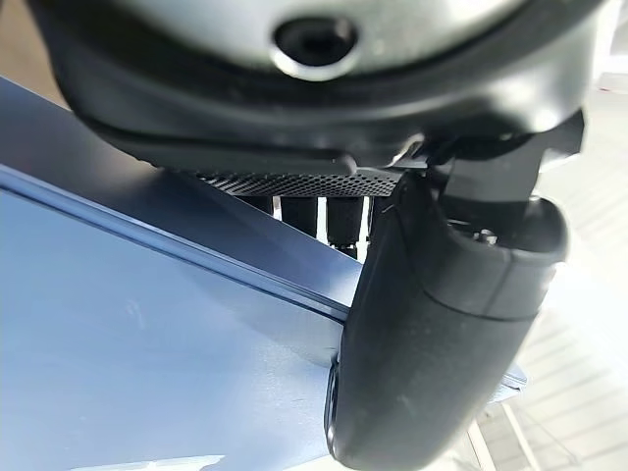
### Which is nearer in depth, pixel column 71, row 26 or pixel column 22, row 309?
pixel column 71, row 26

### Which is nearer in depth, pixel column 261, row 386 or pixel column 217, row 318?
pixel column 217, row 318

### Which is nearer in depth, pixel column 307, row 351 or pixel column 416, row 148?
pixel column 416, row 148

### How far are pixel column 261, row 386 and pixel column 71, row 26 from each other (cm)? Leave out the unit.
11.9

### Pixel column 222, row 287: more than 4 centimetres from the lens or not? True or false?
True.

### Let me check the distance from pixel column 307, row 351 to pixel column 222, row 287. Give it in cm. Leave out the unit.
3.7

